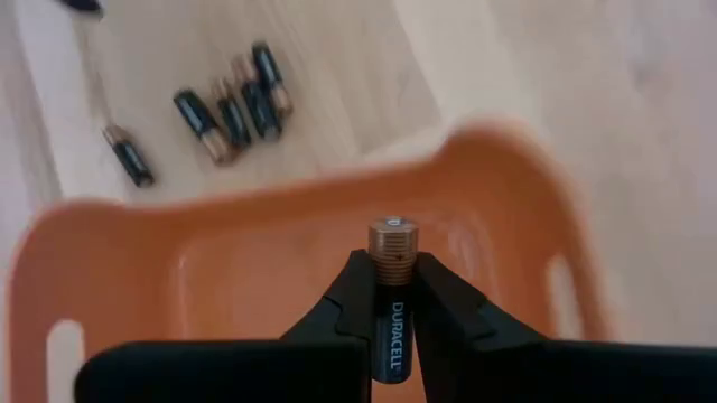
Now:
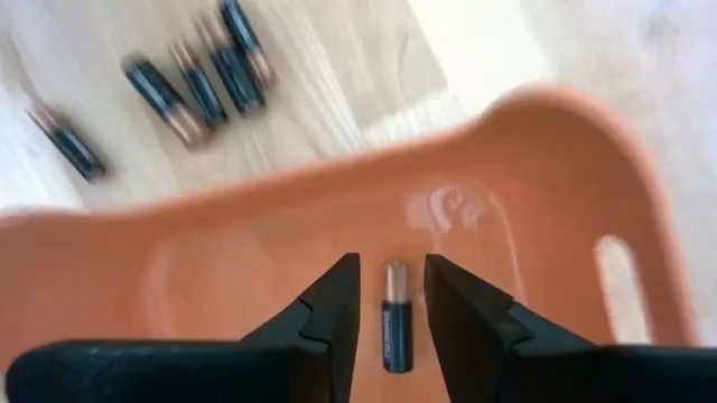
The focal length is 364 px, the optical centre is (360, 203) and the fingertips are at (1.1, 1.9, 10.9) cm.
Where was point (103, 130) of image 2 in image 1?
[154, 146]
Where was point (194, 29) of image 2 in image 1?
[231, 69]
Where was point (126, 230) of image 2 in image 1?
[157, 224]
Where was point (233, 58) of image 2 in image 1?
[258, 93]
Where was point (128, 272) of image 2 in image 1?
[157, 261]
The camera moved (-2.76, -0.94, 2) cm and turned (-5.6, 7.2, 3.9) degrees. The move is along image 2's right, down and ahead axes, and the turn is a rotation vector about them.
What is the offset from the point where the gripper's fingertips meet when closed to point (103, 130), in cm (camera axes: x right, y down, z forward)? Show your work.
Same point in image 1: (154, 146)
Lens distortion: small
Corrected for the turn = (154, 146) rotated by (5.6, -7.2, -3.9) degrees = (78, 120)
Disparity in x = 78 - 103 = -25 px
Pixels from centre = 78 - 360 = -282 px
Depth = (focal length × move right - pixels from centre × move ahead) / disparity = (364 × (-2.76) - (-282) × 2) / (-25) = (-1004.64 - (-564)) / (-25) = -440.64 / (-25) = 17.6 cm
Right of the camera ≈ -12.6 cm
Down from the camera ≈ -3.5 cm
From the fingertips = (right, down, depth) - fingertips = (-12.6, -3.5, 17.6) - (1.1, 1.9, 10.9) = (-13.7, -5.4, 6.7) cm
Is that point where the fingertips would close? no
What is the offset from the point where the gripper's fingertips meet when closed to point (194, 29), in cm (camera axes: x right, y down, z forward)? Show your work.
Same point in image 1: (231, 69)
Lens distortion: small
Corrected for the turn = (231, 69) rotated by (5.6, -7.2, -3.9) degrees = (159, 29)
Disparity in x = 159 - 194 = -35 px
Pixels from centre = 159 - 360 = -201 px
Depth = (focal length × move right - pixels from centre × move ahead) / disparity = (364 × (-2.76) - (-201) × 2) / (-35) = (-1004.64 - (-402)) / (-35) = -602.64 / (-35) = 17.2 cm
Right of the camera ≈ -7.9 cm
Down from the camera ≈ -8.3 cm
From the fingertips = (right, down, depth) - fingertips = (-7.9, -8.3, 17.2) - (1.1, 1.9, 10.9) = (-9.0, -10.2, 6.3) cm
Is that point where the fingertips would close? no
